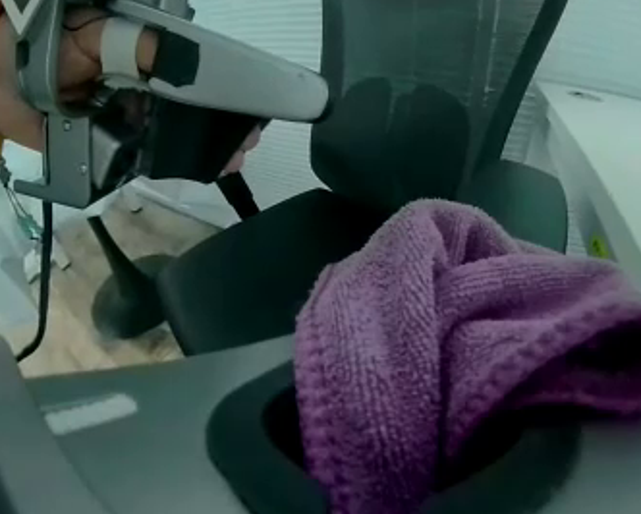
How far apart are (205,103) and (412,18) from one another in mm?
506

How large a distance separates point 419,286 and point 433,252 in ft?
0.045

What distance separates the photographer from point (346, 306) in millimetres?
79

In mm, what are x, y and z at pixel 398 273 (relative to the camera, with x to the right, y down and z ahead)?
(21, 5, 80)

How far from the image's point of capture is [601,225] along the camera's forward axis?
0.159m

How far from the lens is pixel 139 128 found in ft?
0.474

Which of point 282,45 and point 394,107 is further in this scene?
point 282,45

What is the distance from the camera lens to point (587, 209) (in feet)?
0.623

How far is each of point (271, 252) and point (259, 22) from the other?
660 mm

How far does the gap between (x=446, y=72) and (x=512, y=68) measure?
0.382 ft

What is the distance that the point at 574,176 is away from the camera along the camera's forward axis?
0.225m

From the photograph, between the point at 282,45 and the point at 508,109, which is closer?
the point at 508,109

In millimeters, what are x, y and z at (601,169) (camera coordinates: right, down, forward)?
(237, -64, 166)

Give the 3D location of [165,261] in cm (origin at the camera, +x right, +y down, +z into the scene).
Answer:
(-75.1, 4.6, 143.4)

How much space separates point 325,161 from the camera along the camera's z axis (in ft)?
2.231

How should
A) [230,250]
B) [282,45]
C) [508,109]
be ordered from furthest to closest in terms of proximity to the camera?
1. [282,45]
2. [230,250]
3. [508,109]

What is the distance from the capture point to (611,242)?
143 millimetres

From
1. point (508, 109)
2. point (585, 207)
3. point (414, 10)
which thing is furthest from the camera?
point (414, 10)

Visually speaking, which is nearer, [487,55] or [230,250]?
[487,55]

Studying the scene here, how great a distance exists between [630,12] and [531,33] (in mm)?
311

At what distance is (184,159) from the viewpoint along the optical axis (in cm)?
16.2

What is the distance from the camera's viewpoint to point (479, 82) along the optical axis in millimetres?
361

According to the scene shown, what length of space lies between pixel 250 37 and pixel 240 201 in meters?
0.521
